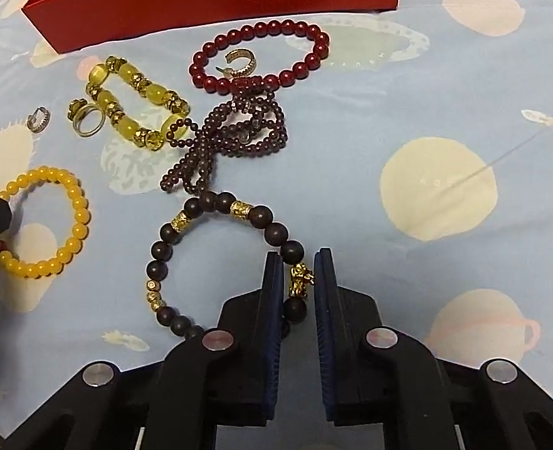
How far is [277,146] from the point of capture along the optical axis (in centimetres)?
16.2

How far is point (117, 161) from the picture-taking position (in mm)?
183

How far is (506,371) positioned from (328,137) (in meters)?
0.118

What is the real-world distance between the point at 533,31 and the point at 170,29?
0.211 metres

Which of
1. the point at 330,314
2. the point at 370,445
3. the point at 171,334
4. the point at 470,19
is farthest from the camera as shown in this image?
the point at 470,19

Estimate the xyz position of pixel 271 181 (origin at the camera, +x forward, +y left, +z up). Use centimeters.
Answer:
(15.8, 0.2, 1.8)

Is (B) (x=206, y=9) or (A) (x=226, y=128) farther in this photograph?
(B) (x=206, y=9)

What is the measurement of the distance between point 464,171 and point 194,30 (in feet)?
0.546

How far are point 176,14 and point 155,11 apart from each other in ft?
0.043

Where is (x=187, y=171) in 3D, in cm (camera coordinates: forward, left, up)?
(16.5, 3.9, 2.3)

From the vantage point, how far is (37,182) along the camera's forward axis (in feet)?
0.631

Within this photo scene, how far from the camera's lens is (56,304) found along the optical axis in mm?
161

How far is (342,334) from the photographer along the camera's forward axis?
3.33 inches

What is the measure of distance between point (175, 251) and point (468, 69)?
0.155 m

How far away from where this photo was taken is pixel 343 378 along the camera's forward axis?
7.5 centimetres

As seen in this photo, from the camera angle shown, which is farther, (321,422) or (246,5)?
(246,5)

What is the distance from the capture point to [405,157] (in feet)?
0.483

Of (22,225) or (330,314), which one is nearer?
(330,314)

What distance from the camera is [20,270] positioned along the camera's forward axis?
17.0 centimetres

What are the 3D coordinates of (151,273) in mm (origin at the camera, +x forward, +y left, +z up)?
(150, 50, -20)

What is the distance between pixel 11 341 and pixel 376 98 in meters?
0.215

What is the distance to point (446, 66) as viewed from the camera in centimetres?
15.8

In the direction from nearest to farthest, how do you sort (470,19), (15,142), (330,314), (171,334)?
(330,314) < (171,334) < (470,19) < (15,142)
